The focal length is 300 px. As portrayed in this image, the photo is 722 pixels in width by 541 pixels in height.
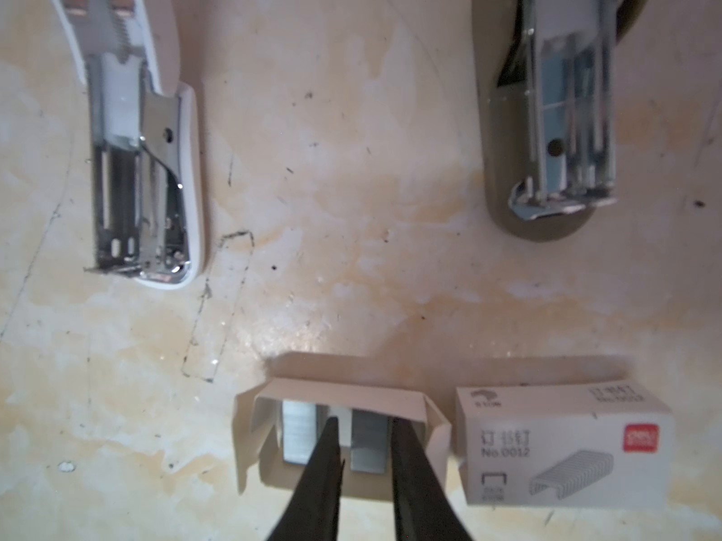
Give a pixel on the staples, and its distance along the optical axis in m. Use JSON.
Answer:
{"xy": [367, 450], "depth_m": 0.101}

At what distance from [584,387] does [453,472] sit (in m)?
0.052

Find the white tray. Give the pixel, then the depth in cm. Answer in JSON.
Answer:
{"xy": [347, 391], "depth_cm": 10.0}

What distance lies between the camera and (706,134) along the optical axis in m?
0.078

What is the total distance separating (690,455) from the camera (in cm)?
9.8

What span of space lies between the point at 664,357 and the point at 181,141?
0.158 m

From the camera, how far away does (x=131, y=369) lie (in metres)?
0.116

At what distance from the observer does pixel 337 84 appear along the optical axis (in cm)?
8.6

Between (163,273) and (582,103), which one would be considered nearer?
(582,103)

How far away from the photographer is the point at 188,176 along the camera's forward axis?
0.298ft

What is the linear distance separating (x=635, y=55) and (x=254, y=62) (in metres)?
0.103

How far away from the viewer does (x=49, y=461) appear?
131mm

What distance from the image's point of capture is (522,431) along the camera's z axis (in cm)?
8.5

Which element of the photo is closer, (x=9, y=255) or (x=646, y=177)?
(x=646, y=177)

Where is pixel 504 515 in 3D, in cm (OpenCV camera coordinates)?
(5.2, 8.3, 11.1)

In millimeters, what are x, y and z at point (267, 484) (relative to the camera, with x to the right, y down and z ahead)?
(-30, 65, 100)

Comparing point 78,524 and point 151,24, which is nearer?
point 151,24

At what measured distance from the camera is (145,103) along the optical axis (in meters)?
0.078

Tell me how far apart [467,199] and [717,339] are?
8.4 centimetres
